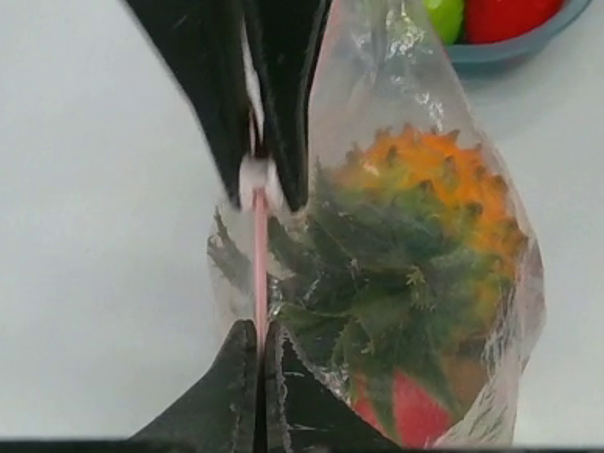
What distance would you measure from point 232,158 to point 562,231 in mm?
337

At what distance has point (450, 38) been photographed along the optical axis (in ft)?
1.482

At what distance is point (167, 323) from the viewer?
0.488 meters

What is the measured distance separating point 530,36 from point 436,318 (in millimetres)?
264

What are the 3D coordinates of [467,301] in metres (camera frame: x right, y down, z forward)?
(0.066, 0.030, 0.243)

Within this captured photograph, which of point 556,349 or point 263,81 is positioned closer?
point 263,81

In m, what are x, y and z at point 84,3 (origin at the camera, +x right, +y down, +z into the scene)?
(-0.234, -0.239, 0.656)

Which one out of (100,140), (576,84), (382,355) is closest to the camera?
(382,355)

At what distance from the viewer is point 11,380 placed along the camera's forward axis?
51.0 centimetres

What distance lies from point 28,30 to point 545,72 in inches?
20.96

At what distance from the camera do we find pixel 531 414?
39.1 centimetres

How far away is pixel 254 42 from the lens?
13.0cm

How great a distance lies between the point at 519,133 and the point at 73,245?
388mm

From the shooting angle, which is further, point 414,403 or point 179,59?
point 414,403

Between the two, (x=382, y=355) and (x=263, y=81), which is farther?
(x=382, y=355)

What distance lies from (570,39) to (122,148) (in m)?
0.389

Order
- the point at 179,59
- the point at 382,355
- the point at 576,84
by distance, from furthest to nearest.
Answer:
the point at 576,84
the point at 382,355
the point at 179,59

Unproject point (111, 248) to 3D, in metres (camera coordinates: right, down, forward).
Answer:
(-0.170, 0.019, 0.532)

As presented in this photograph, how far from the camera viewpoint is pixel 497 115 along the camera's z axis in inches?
18.66

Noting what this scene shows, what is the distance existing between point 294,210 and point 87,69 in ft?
1.699

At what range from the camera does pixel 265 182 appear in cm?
16.3

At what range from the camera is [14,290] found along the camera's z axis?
1.791 ft

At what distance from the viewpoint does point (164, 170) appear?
54.6 centimetres
